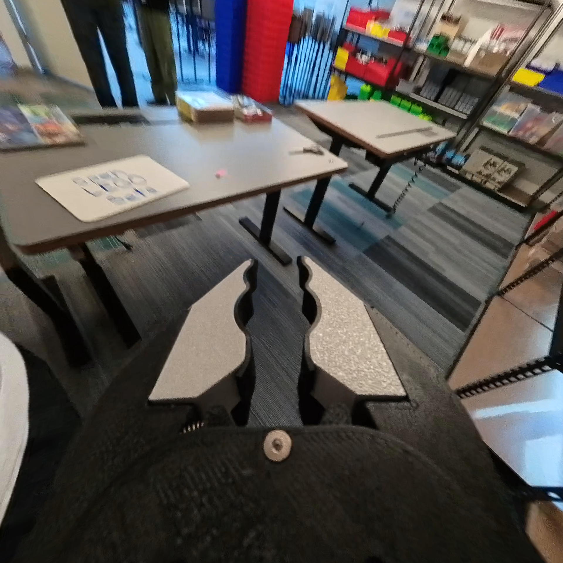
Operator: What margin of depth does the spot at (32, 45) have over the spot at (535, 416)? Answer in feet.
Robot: 5.2 feet
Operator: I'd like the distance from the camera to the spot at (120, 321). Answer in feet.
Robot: 3.8 feet
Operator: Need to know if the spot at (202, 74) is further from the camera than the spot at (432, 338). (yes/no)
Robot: yes
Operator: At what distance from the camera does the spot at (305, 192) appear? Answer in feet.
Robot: 7.9 feet
